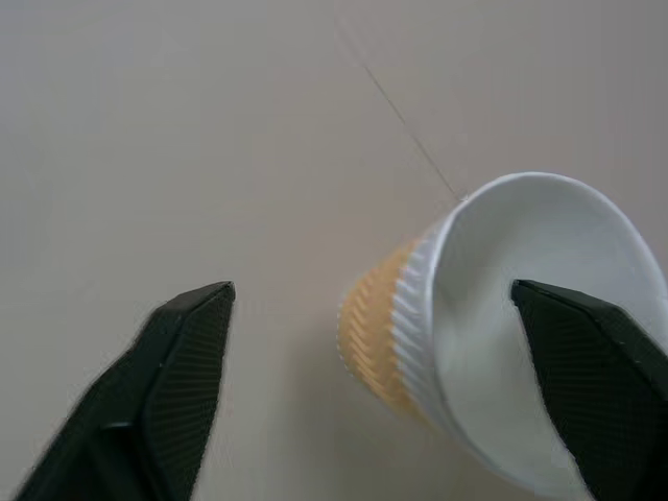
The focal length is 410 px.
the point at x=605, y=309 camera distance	7.6 cm.
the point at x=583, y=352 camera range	7.5 cm.
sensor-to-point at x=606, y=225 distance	11.1 cm.
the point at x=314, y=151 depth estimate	19.0 cm.
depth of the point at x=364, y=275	17.9 cm.
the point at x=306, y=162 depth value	18.8 cm.
